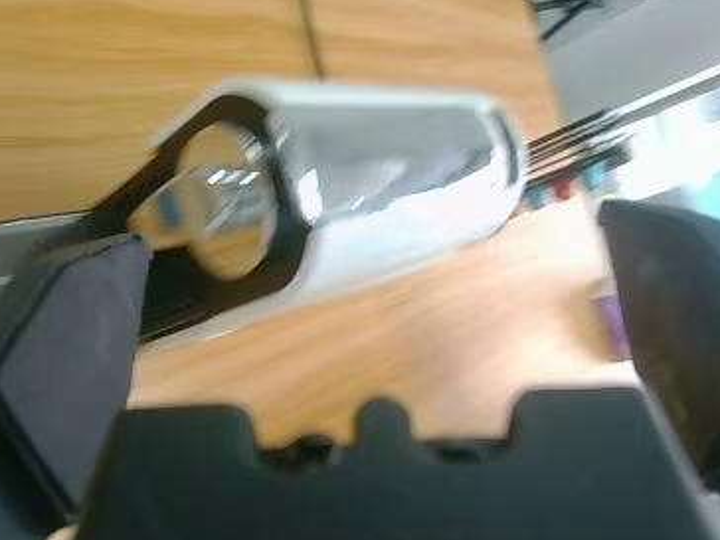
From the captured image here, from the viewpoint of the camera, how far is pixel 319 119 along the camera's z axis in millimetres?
247

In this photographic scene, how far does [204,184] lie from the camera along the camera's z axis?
24.6cm

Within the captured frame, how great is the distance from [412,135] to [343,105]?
4.0 centimetres

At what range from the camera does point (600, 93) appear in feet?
5.933

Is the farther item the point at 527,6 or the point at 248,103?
the point at 527,6

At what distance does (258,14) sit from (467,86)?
0.357m

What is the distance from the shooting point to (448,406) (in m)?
0.615

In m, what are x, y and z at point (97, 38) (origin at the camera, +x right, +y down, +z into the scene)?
(-0.188, -0.166, 0.425)

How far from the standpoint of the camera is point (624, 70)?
69.02 inches

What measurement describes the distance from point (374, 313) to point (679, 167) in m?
1.673

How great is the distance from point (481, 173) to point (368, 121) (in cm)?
8.7

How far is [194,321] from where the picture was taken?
0.326 meters

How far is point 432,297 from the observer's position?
25.18 inches

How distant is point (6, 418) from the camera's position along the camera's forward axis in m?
0.075

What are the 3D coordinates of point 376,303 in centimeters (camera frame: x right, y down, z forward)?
(1.6, 3.3, 57.2)

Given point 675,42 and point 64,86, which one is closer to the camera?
point 64,86

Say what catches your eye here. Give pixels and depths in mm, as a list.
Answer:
- machine [368, 175]: 257 mm
